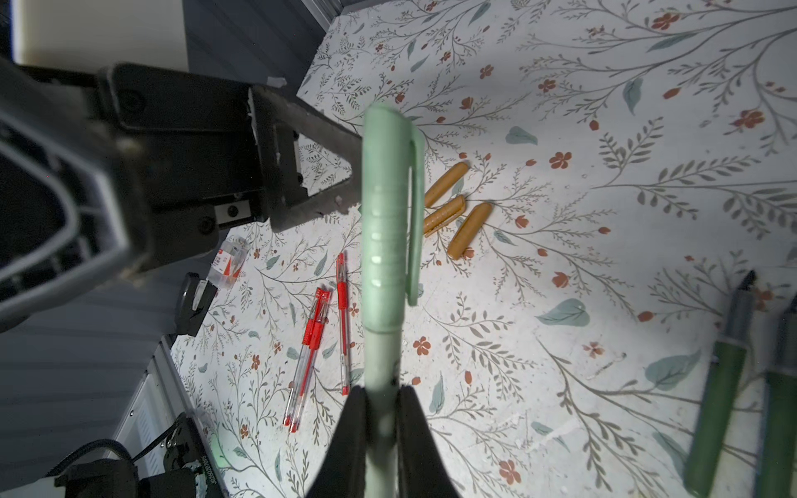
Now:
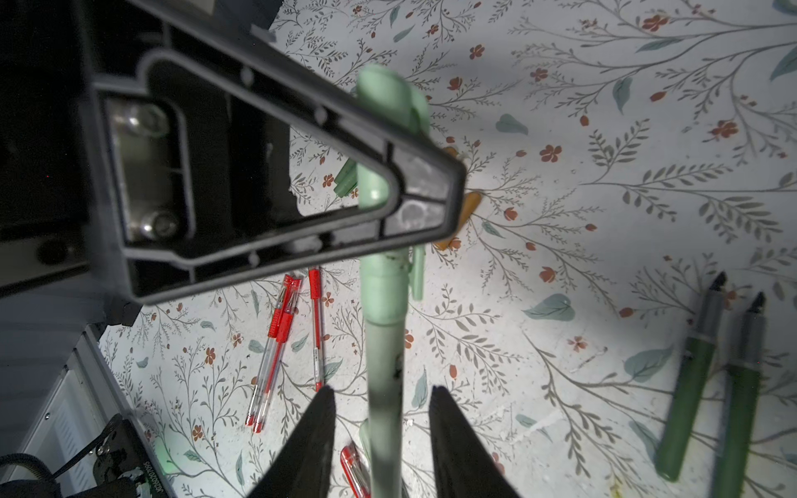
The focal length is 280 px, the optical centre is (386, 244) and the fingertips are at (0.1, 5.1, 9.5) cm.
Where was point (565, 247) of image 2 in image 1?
[578, 251]
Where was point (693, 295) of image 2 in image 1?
[720, 296]
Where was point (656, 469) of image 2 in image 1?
[685, 485]
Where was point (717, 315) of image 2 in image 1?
[746, 317]
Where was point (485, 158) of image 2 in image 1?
[496, 170]
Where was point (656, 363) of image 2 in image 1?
[681, 370]
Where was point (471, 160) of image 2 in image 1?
[482, 173]
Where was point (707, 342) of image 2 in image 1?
[736, 347]
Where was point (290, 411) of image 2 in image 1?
[321, 413]
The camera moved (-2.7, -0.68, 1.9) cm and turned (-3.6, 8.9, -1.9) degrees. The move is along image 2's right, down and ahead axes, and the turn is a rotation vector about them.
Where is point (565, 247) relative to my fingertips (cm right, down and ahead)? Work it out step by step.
In image 1: (578, 251)
Lens distortion: small
Without the rotation = (578, 251) rotated by (3.6, -8.9, 1.9) degrees = (520, 239)
Parallax in x = 520 - 565 = -45 px
Pixels from centre = 520 - 386 = 134 px
Depth = (focal length * move right - pixels from centre * move ahead) / parallax = (280 * (-2.7) - 134 * 1.9) / (-45) = (-756 - 254.6) / (-45) = -1010.6 / (-45) = 22.5 cm
Right of the camera: about 14.6 cm
Down from the camera: about 0.2 cm
From the fingertips = (right, down, depth) - fingertips = (14.6, 0.2, 22.5) - (0.1, 5.1, 9.5) = (14.5, -4.9, 13.0) cm
Between the fingers? no
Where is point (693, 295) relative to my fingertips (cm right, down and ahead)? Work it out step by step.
In image 1: (720, 296)
Lens distortion: small
Without the rotation = (720, 296) rotated by (3.6, -8.9, 1.9) degrees = (627, 280)
Parallax in x = 627 - 693 = -66 px
Pixels from centre = 627 - 386 = 241 px
Depth = (focal length * move right - pixels from centre * move ahead) / parallax = (280 * (-2.7) - 241 * 1.9) / (-66) = (-756 - 457.9) / (-66) = -1213.9 / (-66) = 18.4 cm
Right of the camera: about 20.3 cm
Down from the camera: about 3.1 cm
From the fingertips = (right, down, depth) - fingertips = (20.3, 3.1, 18.4) - (0.1, 5.1, 9.5) = (20.2, -2.0, 8.9) cm
Between the fingers? no
